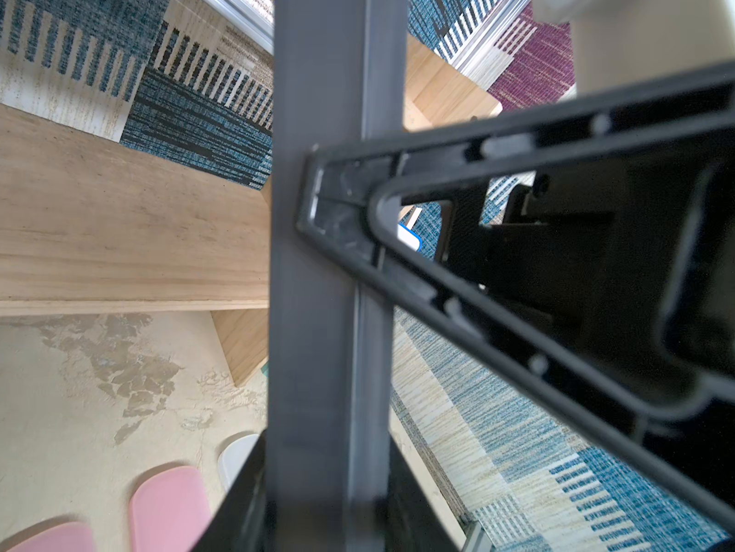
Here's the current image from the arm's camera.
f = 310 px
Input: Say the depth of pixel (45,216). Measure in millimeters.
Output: roughly 192 mm
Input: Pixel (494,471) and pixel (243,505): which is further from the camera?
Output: pixel (494,471)
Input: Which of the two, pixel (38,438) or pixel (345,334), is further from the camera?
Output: pixel (38,438)
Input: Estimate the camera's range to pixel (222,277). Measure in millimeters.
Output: roughly 282 mm
